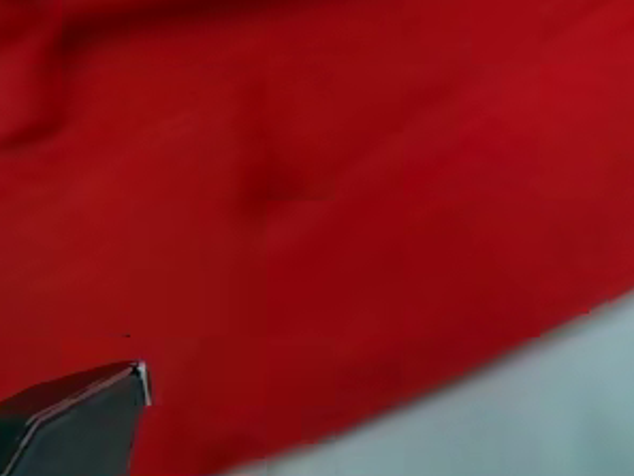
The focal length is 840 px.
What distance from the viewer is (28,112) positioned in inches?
8.79

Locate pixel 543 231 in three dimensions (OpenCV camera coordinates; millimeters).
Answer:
(39, -1, 141)

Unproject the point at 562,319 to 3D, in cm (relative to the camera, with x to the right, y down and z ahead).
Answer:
(4.1, 1.4, 13.6)

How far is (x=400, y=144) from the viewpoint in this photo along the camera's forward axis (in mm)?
161

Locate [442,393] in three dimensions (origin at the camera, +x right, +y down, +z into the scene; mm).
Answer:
(22, 28, 145)

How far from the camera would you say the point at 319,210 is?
0.167 m

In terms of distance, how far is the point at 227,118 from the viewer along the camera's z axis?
188 mm

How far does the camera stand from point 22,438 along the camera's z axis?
72 mm

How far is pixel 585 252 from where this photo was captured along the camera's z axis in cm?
13.7

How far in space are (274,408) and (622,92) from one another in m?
0.087

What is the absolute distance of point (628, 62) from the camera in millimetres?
144

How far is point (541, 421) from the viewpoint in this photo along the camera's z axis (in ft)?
0.442

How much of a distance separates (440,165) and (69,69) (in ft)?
0.380

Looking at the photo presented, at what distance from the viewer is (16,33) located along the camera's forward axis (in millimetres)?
230
